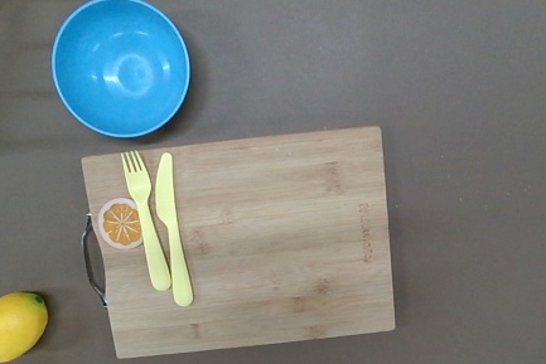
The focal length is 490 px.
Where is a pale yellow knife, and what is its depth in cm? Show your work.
Position in the image: (165, 188)
Endpoints: (160, 158), (183, 305)
Apparent size = sqrt((183 - 160)^2 + (305 - 158)^2) = 149 px
True size ≈ 16.7 cm
Distance = focal length * true size / apparent size = 490 * 16.7 / 149 = 54.9 cm
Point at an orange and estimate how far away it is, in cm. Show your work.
Position in the image: (120, 227)
Endpoints: (120, 198), (120, 248)
Apparent size = 248 - 198 = 50 px
True size ≈ 5.6 cm
Distance = focal length * true size / apparent size = 490 * 5.6 / 50 = 54.9 cm
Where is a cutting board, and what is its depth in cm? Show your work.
Position in the image: (283, 214)
Endpoints: (102, 256), (387, 228)
Apparent size = sqrt((387 - 102)^2 + (256 - 228)^2) = 286 px
True size ≈ 32.2 cm
Distance = focal length * true size / apparent size = 490 * 32.2 / 286 = 55.2 cm
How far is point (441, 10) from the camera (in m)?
0.529
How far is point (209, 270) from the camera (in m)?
0.554
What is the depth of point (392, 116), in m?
0.546
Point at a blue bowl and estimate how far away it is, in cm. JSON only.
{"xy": [120, 56], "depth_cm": 51.3}
